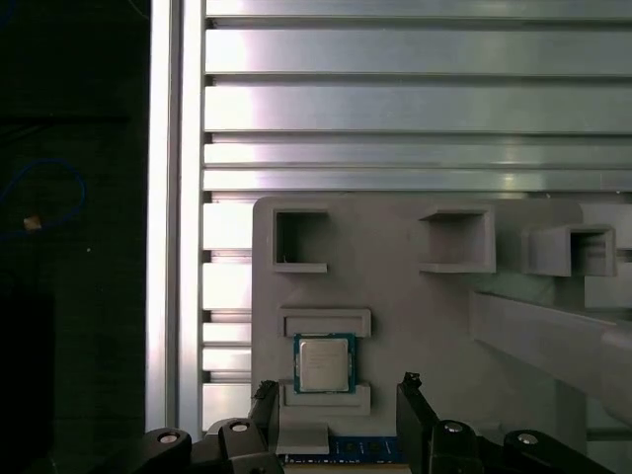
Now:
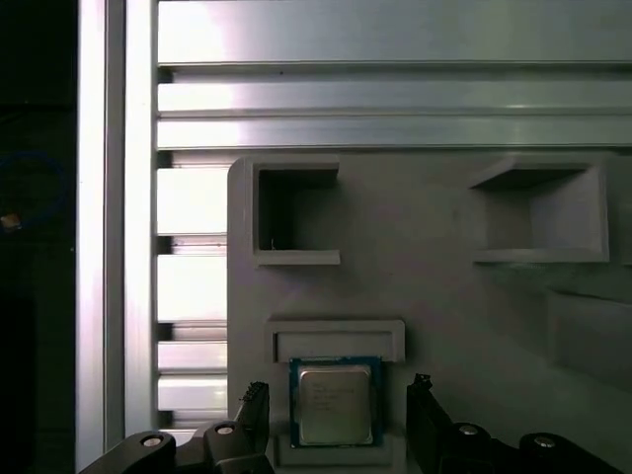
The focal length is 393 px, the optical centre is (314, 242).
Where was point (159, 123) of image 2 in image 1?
[205, 172]
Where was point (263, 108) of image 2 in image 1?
[277, 161]
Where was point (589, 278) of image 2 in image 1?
[499, 282]
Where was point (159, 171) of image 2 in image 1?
[204, 205]
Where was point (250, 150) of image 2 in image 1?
[268, 191]
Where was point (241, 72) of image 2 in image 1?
[262, 136]
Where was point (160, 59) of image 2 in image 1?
[206, 127]
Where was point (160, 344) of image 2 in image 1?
[204, 325]
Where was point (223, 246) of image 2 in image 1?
[248, 257]
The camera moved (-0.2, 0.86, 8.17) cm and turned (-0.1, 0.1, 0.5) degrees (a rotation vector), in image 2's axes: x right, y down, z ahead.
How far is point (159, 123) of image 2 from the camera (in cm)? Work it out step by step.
Match in image 1: (205, 172)
Lens distortion: small
Without the rotation = (205, 172) rotated by (0.1, -0.1, -0.5) degrees = (204, 172)
Parallax in y = 172 - 123 = 49 px
Pixels from centre = 172 - 242 = -70 px
Depth = (focal length * move down - pixels from centre * move ahead) / parallax = (393 * 0.86 - (-70) * 8.17) / 49 = (337.98 - (-571.9)) / 49 = 909.88 / 49 = 18.6 cm
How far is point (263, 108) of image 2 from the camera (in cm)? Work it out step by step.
Match in image 1: (277, 161)
Lens distortion: small
Without the rotation = (277, 161) rotated by (0.1, -0.1, -0.5) degrees = (276, 161)
Parallax in y = 161 - 108 = 53 px
Pixels from centre = 161 - 242 = -81 px
Depth = (focal length * move down - pixels from centre * move ahead) / parallax = (393 * 0.86 - (-81) * 8.17) / 53 = (337.98 - (-661.77)) / 53 = 999.75 / 53 = 18.9 cm
